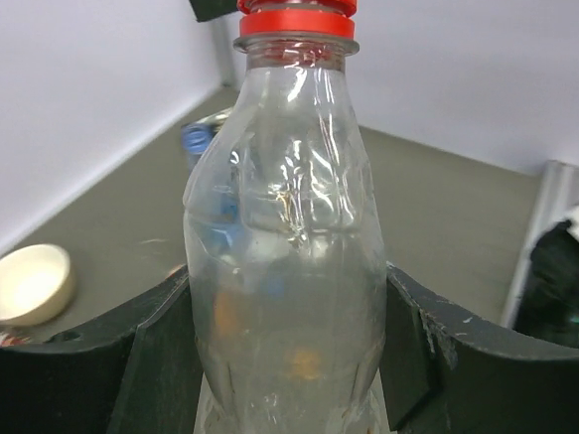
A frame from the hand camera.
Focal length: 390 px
- Find the distance between the bottle at x=284, y=223 and the camera.
[A] 0.046 metres
[B] 0.092 metres
[C] 0.011 metres
[D] 0.023 metres
- B
- depth of point x=267, y=378
[A] 0.150 metres
[B] 0.047 metres
[C] 0.069 metres
[D] 0.101 metres
- D
- Can you tell how far point x=248, y=369 is from the camera?
[A] 0.014 metres
[B] 0.028 metres
[C] 0.101 metres
[D] 0.053 metres
- C
- Point x=487, y=183 — depth?
[A] 1.830 metres
[B] 3.027 metres
[C] 1.106 metres
[D] 0.669 metres
- D
- farther from camera: point x=132, y=281 than point x=163, y=344?
[A] No
[B] Yes
- B
- Camera-to-point x=149, y=255 range?
[A] 1.108 metres
[B] 0.606 metres
- B
- Work out how far point x=248, y=369 is from point x=163, y=344.
- 0.024 metres.
